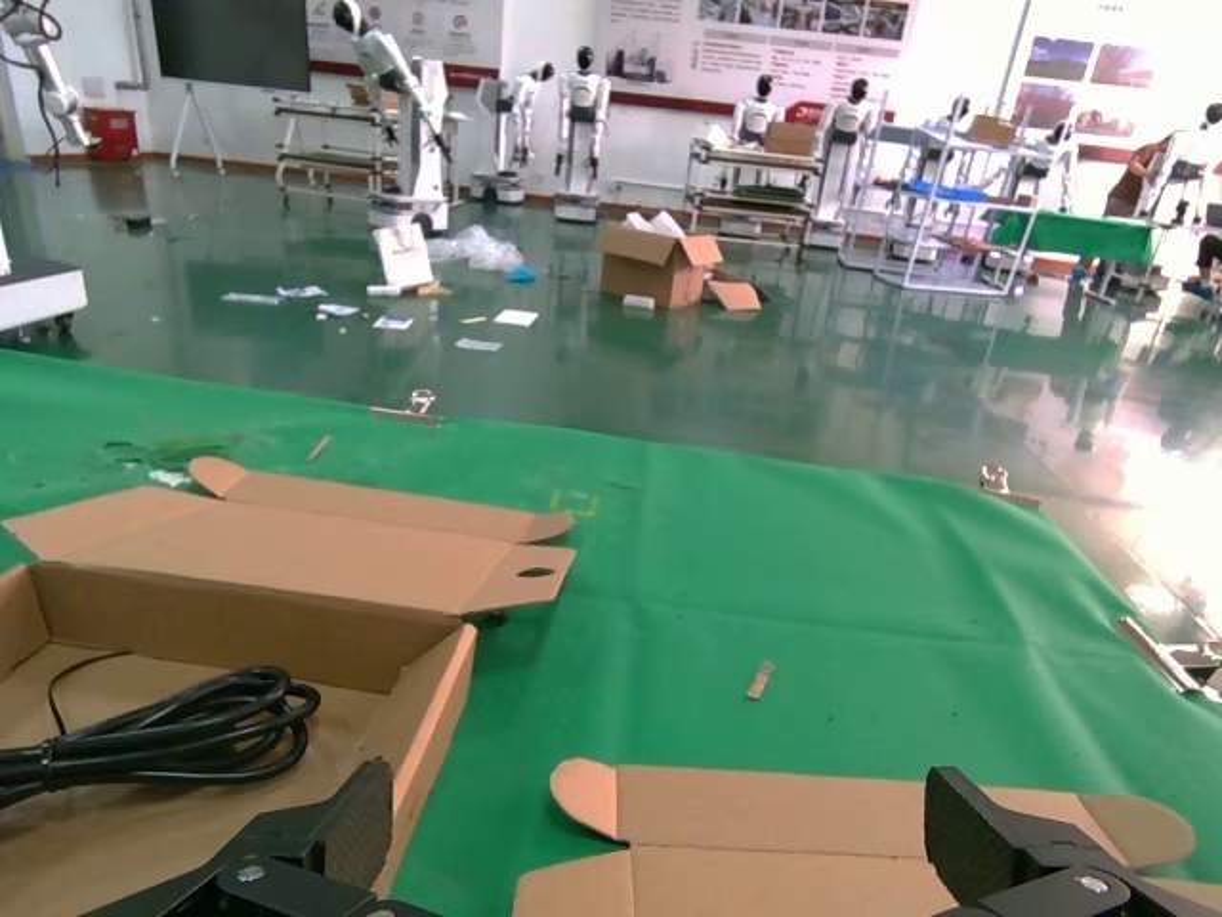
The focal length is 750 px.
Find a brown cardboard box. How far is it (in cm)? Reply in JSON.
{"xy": [655, 266], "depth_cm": 408.9}
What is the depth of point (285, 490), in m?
0.593
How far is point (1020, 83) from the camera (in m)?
5.064
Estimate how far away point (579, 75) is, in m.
5.668
